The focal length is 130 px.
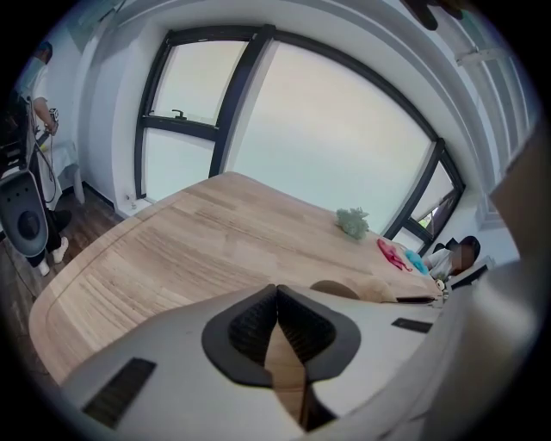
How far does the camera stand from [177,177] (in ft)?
3.048

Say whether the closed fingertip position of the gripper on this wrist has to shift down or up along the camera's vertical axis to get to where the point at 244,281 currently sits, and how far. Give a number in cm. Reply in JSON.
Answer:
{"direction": "down", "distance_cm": 3.9}

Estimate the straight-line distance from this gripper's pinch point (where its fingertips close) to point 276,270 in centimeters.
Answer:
10.9

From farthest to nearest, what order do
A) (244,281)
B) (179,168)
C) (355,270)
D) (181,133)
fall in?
(179,168)
(181,133)
(355,270)
(244,281)

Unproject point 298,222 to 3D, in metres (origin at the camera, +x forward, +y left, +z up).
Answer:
(0.399, -0.075, -0.017)

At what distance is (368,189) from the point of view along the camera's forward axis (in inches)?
35.60

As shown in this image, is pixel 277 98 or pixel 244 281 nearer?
pixel 244 281

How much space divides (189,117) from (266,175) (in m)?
0.764

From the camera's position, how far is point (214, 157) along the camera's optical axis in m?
0.796

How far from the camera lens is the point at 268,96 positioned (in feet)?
2.241

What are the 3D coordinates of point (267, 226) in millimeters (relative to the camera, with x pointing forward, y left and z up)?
(317, 18, -22)

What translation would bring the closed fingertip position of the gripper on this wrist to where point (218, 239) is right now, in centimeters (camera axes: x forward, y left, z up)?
(11.0, 10.9, 1.3)

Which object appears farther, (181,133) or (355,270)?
(181,133)

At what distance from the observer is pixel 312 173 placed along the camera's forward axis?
0.895 metres

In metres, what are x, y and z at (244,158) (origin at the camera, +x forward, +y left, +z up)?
(0.890, 0.216, 0.435)

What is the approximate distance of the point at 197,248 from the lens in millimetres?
187

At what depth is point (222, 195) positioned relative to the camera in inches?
14.24

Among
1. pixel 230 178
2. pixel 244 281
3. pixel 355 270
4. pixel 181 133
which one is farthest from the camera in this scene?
pixel 181 133

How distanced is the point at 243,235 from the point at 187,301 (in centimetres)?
15.4

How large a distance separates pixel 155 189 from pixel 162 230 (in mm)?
1337

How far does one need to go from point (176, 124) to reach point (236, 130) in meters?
0.493

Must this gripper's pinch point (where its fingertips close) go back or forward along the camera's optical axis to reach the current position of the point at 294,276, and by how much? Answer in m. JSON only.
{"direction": "forward", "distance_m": 0.103}

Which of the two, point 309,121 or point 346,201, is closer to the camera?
point 309,121

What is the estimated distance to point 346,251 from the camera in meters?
0.360

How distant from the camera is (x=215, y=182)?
42.8cm

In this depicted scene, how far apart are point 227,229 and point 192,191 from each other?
17.5cm

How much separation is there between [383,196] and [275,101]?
1.132 metres
